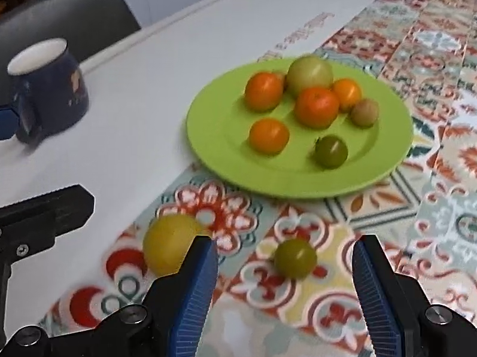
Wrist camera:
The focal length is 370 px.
Q: Give me the width of the small green tomato located at 295,258, please. Roughly is fine.
A: 30 millimeters
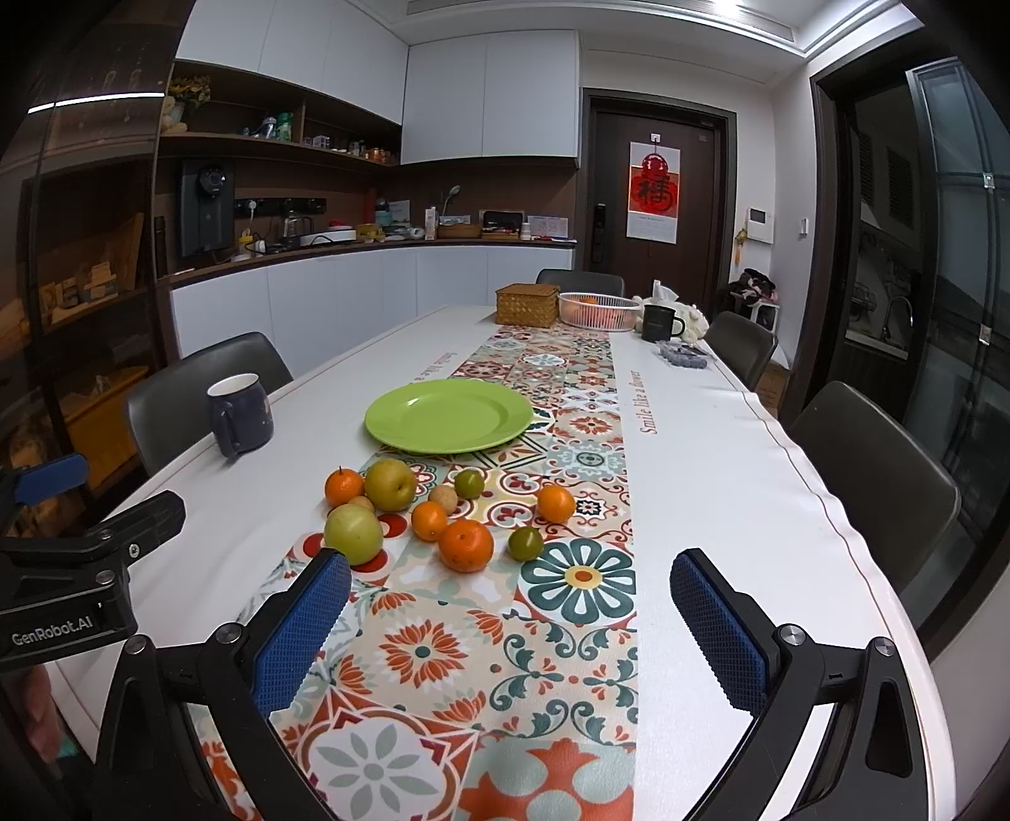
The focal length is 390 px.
Q: Give me the width of the largest orange located at 467,544, please. Roughly is fine.
A: 43 millimeters
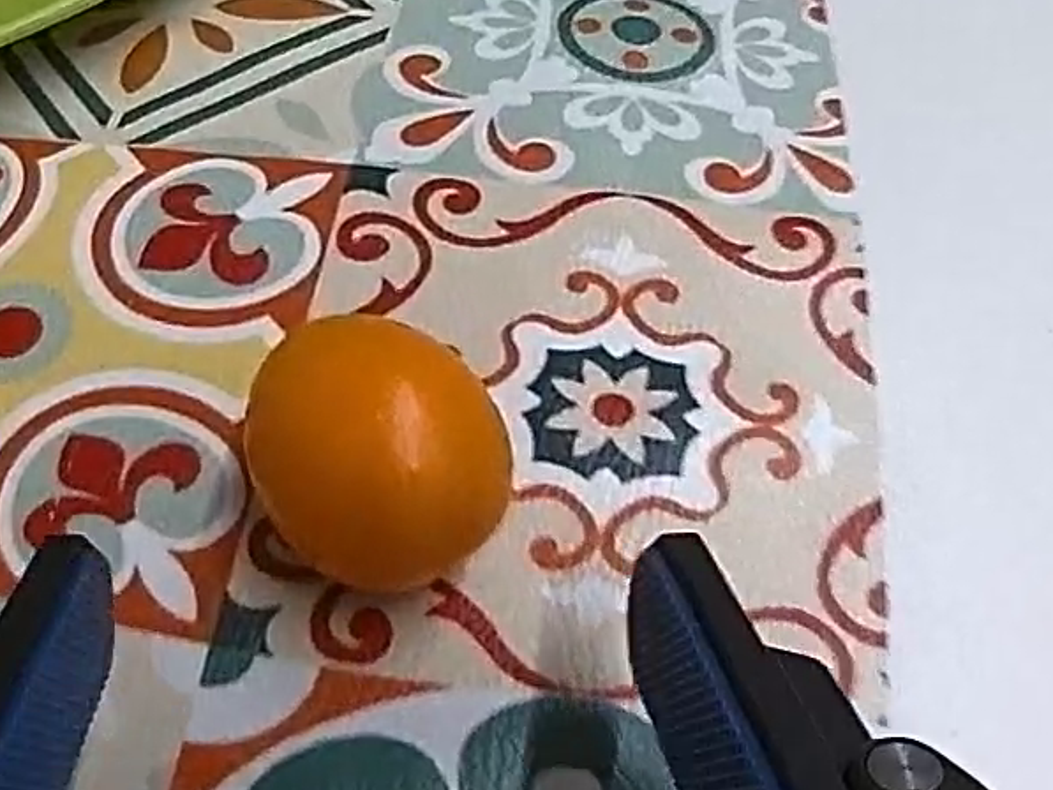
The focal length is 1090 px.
Q: Give me the width of the orange located at 378,452, please. Roughly is fine.
A: 36 millimeters
